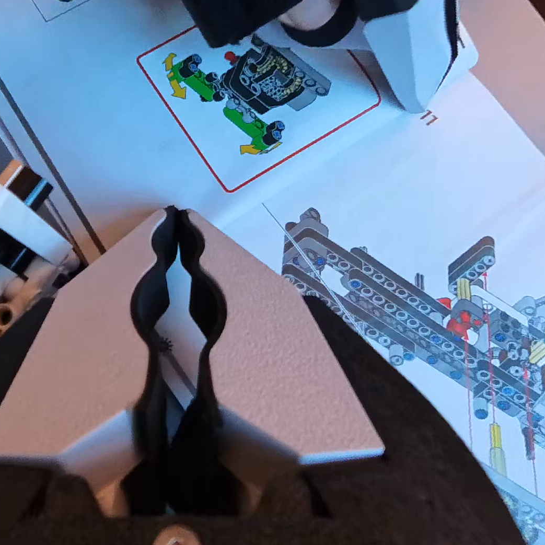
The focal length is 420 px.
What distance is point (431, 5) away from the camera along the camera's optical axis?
134 millimetres

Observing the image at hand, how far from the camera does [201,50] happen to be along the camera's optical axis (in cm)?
16.5

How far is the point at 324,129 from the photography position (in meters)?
0.171

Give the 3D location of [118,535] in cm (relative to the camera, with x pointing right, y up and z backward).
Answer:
(-1.9, -3.2, -4.9)

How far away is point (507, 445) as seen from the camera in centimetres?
17.2

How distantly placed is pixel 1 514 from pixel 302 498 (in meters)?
0.041

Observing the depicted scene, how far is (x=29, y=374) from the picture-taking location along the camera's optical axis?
7.0cm

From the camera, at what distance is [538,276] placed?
0.187 meters

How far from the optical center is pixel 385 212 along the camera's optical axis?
0.173 meters

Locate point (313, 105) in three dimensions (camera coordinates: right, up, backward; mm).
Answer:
(14, 67, -172)

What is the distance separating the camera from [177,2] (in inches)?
6.51

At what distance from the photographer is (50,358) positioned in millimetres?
74

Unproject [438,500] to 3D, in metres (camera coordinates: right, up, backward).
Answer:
(0.022, -0.031, -0.065)
